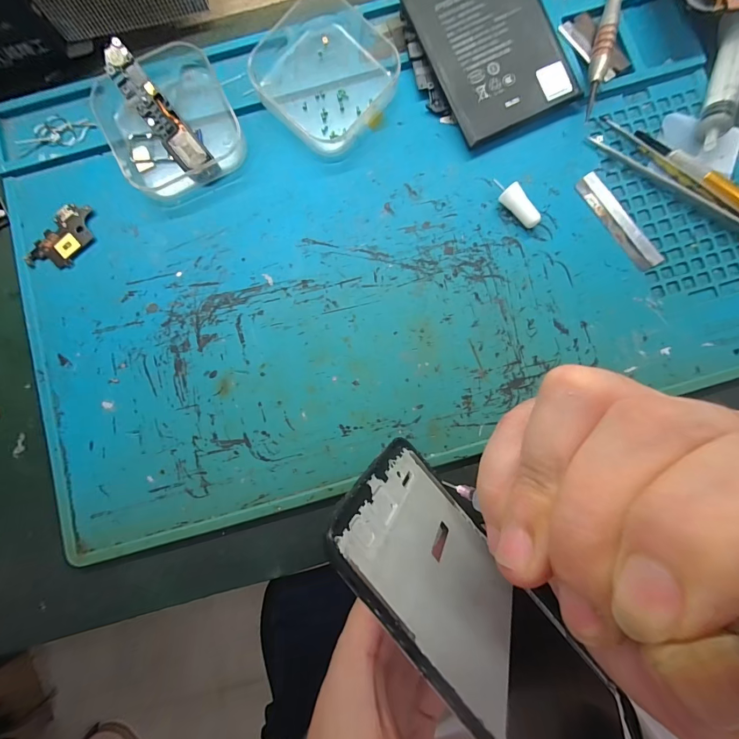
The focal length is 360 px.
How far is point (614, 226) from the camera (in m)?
0.181
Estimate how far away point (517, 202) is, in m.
0.178
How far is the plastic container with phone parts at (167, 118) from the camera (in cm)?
18.2
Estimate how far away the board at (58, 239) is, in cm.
18.7
